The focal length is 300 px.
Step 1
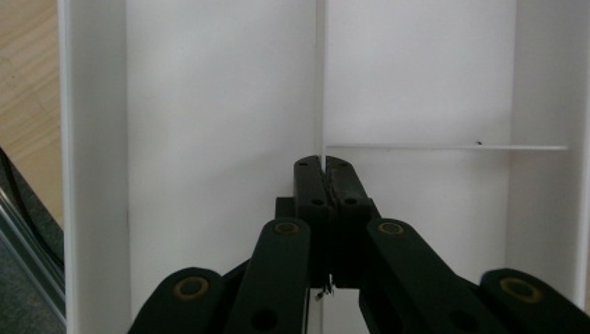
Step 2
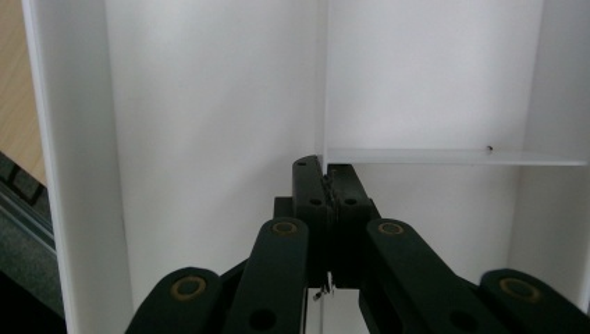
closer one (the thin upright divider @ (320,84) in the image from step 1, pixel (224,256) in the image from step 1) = thin upright divider @ (320,84) in the image from step 1
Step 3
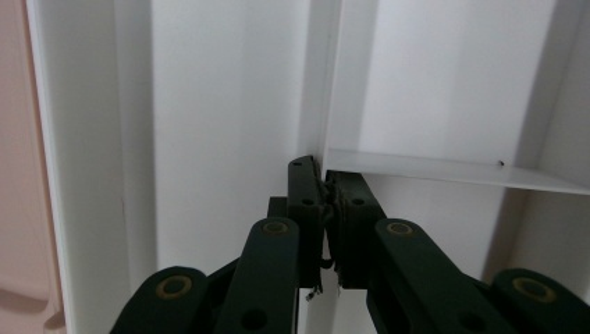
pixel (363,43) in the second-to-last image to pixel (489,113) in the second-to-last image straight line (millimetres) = 81
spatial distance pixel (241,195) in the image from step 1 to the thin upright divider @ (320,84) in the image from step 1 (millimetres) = 77
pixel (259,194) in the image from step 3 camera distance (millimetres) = 175
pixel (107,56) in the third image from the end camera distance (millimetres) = 148
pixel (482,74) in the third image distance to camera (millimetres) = 156
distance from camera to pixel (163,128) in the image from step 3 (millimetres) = 169
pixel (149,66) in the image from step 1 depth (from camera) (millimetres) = 168
